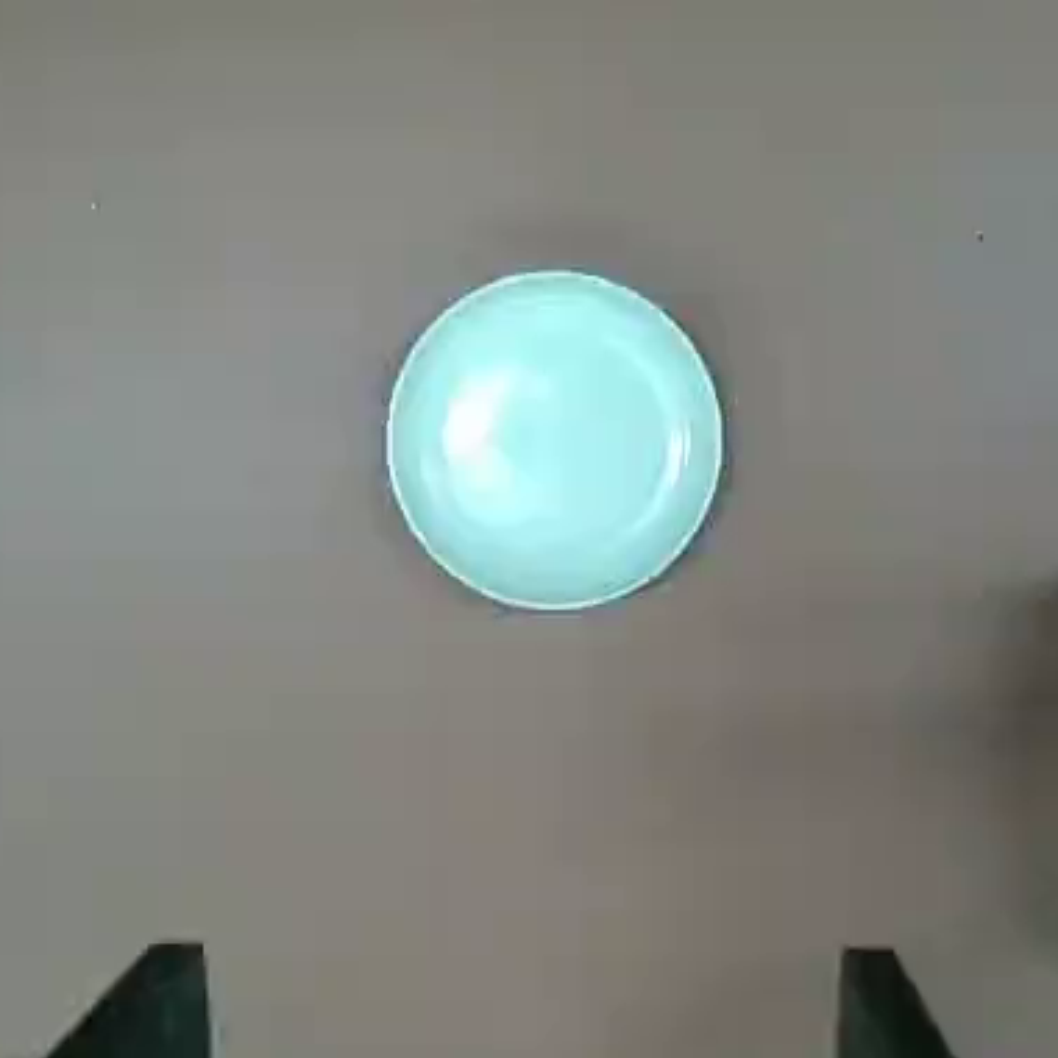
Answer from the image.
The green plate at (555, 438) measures 8 inches across.
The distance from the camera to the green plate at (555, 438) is 26 inches.
